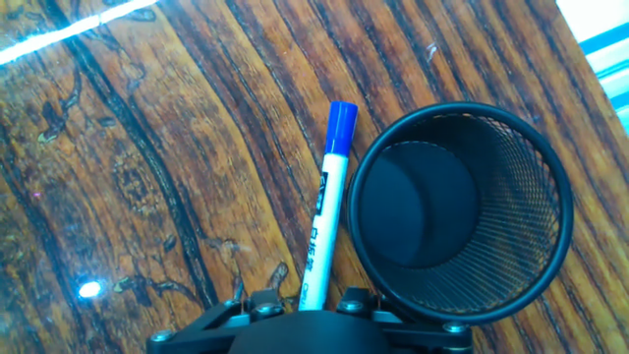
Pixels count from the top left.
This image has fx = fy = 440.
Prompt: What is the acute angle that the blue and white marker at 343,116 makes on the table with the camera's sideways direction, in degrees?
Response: 81

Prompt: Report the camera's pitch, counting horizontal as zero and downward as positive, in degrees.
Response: 89

